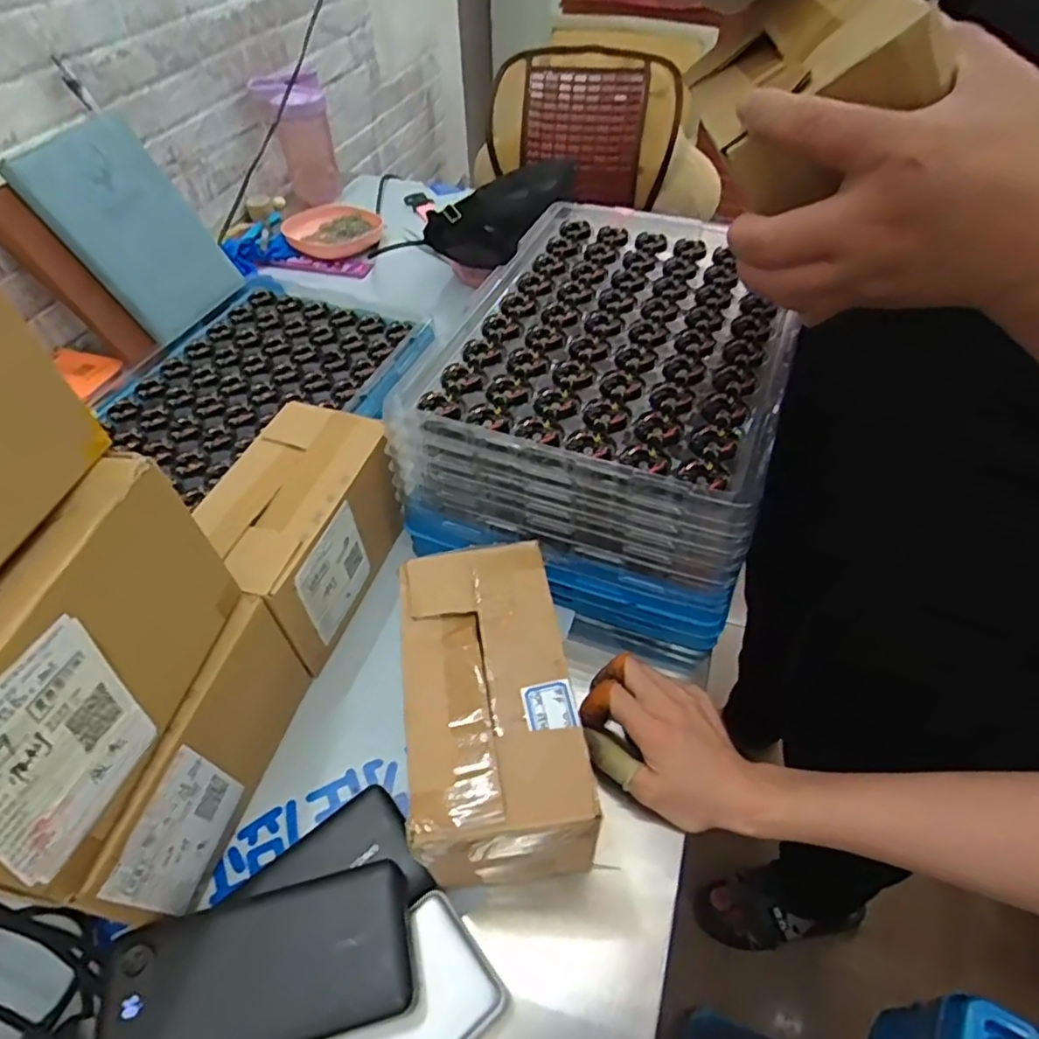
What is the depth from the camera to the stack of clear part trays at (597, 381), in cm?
56.1
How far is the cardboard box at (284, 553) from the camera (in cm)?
49.8
